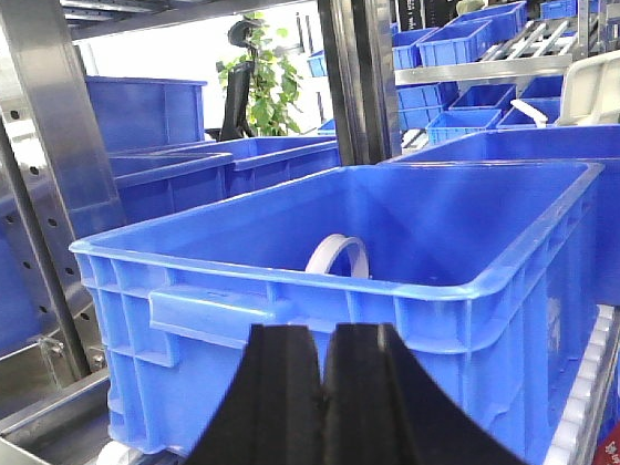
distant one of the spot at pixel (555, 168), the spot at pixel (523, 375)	The spot at pixel (555, 168).
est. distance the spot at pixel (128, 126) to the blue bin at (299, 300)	114.2 cm.
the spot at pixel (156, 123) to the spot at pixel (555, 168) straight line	103.8 cm.
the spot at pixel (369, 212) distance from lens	75.0 cm.
